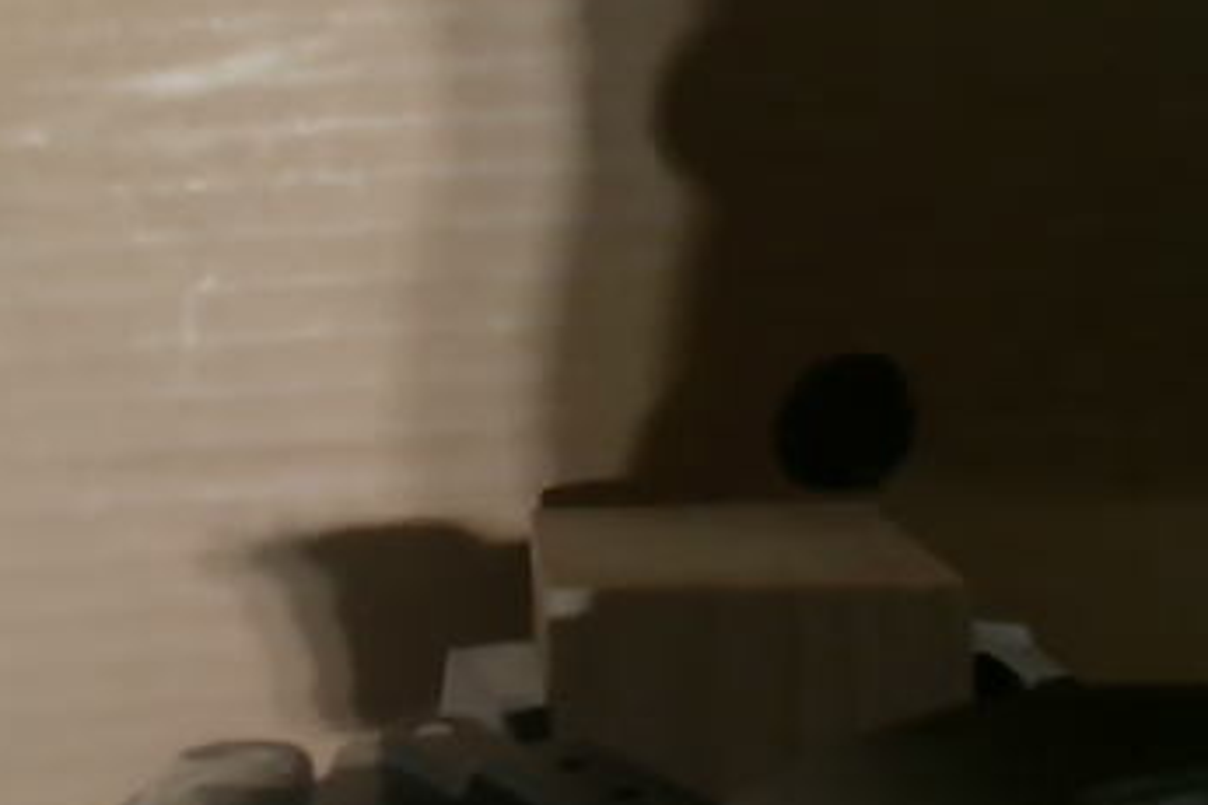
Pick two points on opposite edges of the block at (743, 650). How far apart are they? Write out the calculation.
True span ≈ 4.1 cm
Endpoints: (549, 654), (969, 646)
Apparent span = √((969 - 549)² + (654 - 646)²) = 420 px
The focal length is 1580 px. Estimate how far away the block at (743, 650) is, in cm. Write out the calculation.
Distance from the camera = focal length × true span / apparent span = 1580 × 4.1 / 420 = 15.4 cm
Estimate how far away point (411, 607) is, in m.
0.25
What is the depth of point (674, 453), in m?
0.25
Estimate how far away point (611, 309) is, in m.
0.24
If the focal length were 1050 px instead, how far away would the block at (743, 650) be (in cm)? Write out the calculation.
Distance from the camera = focal length × true span / apparent span = 1050 × 4.1 / 420 = 10.2 cm
